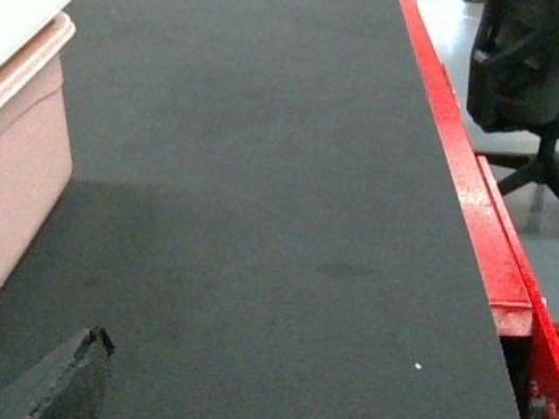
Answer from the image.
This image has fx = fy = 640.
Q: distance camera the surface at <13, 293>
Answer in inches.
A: 17.5 inches
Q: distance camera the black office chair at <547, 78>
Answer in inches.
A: 62.5 inches
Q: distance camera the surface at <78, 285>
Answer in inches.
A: 17.9 inches
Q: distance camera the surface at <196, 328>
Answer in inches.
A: 16.4 inches
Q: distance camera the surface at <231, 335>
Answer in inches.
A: 16.2 inches
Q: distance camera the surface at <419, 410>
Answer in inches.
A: 14.2 inches
